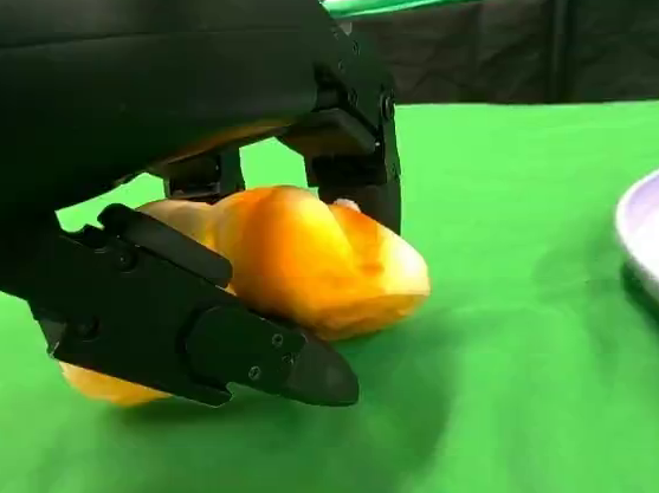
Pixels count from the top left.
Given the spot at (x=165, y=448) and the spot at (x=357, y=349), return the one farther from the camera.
the spot at (x=357, y=349)
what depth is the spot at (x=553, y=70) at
78.7 centimeters
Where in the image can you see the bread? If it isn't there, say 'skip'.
(x=295, y=258)
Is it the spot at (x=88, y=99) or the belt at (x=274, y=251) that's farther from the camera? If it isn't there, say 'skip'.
skip
